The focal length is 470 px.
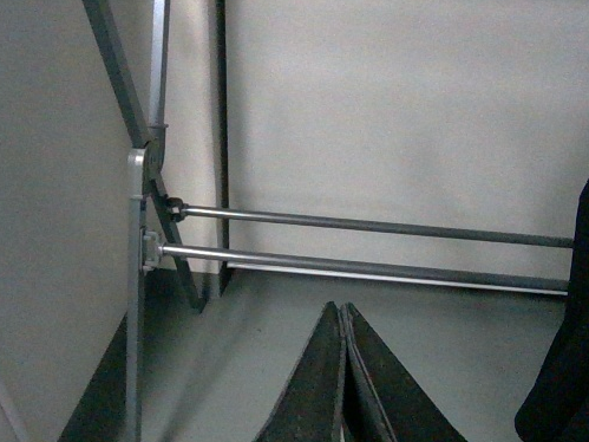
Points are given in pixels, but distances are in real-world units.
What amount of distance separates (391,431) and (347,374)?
17mm

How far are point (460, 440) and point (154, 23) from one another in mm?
1015

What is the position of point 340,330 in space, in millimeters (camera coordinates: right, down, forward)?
(9, 20, 88)

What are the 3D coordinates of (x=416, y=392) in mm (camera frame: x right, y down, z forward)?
(19, 27, 73)

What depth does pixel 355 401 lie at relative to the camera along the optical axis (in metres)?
0.080

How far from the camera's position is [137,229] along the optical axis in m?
0.908

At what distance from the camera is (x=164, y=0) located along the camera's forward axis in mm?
917

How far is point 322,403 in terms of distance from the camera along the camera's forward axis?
0.228 feet

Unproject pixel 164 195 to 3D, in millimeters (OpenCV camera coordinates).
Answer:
(-294, -57, 1064)

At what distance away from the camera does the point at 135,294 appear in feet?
3.042

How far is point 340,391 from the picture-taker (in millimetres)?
74

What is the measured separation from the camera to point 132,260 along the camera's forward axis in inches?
35.88

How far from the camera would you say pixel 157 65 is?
0.970 metres

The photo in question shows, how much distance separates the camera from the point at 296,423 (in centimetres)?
6.6
